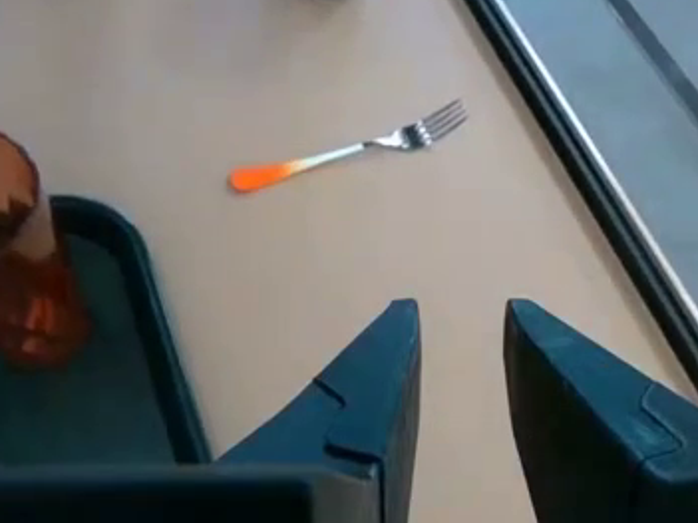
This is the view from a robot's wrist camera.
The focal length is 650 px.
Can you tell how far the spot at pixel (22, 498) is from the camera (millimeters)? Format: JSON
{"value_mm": 37}
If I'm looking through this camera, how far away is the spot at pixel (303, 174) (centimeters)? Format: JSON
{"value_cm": 53.7}
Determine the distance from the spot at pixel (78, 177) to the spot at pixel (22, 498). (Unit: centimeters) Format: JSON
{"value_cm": 52.3}
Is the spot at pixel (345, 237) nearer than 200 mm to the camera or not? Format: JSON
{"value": false}
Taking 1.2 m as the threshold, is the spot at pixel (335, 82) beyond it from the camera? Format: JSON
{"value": false}
